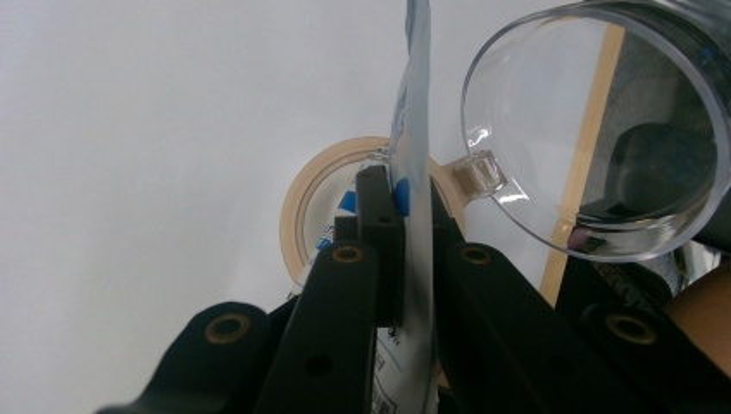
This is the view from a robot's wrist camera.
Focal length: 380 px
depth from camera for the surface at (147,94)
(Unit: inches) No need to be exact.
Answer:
Around 9 in.
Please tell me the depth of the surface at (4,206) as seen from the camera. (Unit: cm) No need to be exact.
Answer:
Around 22 cm.
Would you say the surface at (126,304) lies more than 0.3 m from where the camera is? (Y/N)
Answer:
N.
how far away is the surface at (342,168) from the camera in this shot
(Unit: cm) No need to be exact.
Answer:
Around 16 cm.
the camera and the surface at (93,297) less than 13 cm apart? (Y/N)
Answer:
N.
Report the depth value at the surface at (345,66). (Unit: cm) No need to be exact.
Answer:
Around 26 cm.
